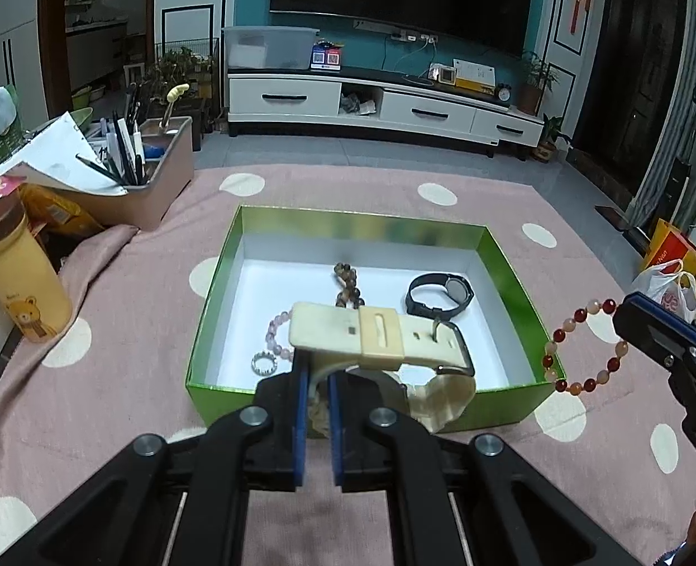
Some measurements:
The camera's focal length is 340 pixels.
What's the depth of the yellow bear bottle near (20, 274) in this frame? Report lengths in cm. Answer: 19.8
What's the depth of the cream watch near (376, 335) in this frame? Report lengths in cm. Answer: 10.5
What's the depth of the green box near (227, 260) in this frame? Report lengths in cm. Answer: 28.8
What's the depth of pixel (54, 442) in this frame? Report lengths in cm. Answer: 18.0
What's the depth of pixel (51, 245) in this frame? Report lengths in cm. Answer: 32.0
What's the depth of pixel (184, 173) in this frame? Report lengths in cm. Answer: 46.3
